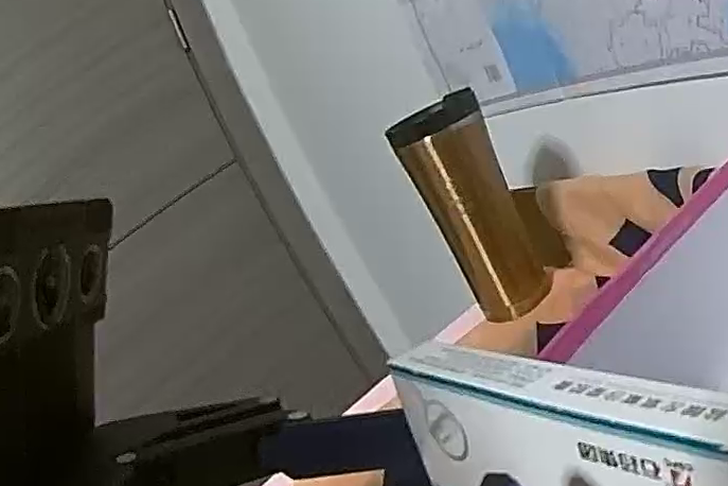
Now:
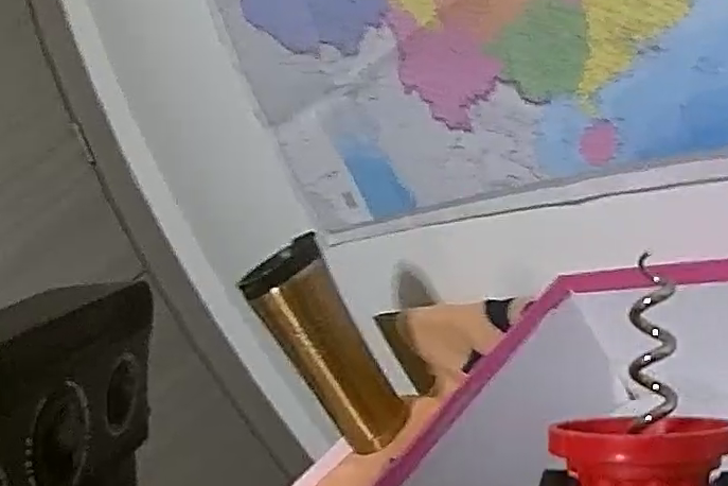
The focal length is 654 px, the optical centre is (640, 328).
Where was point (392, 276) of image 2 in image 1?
[530, 152]
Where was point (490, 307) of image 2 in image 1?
[653, 176]
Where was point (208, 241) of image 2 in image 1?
[304, 125]
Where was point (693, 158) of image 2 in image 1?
out of view
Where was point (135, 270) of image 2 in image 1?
[222, 153]
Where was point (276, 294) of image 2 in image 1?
[427, 144]
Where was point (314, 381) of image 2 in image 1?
[456, 238]
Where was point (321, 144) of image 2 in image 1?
[469, 14]
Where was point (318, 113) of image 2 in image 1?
out of view
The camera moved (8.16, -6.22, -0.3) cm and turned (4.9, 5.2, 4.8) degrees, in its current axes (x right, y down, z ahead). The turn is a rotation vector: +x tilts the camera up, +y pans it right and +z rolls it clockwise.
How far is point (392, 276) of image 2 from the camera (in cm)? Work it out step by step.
In image 1: (530, 152)
Lens distortion: too large to triangulate
Estimated depth ≈ 70.4 cm
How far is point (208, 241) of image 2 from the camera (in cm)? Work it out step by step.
In image 1: (304, 125)
Lens distortion: too large to triangulate
Estimated depth ≈ 112.3 cm
